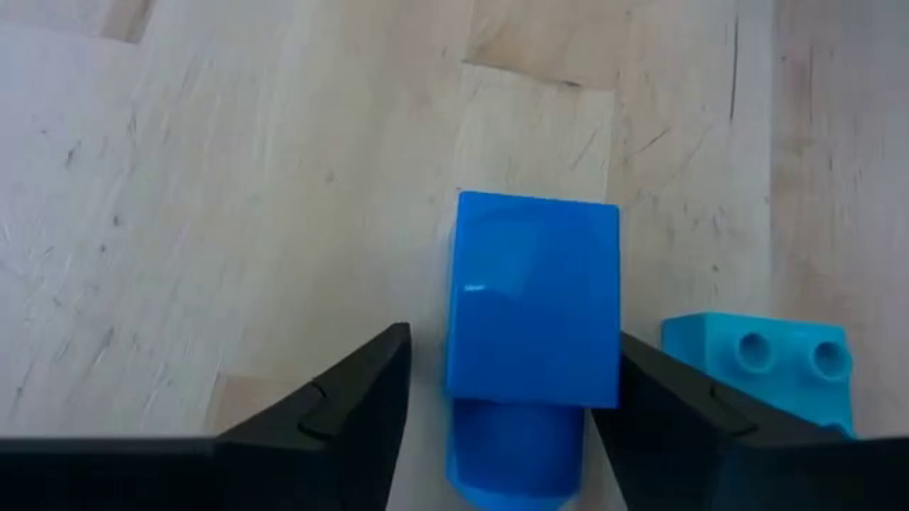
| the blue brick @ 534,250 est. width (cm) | 3.1 |
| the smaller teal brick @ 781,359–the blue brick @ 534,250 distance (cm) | 6.1 |
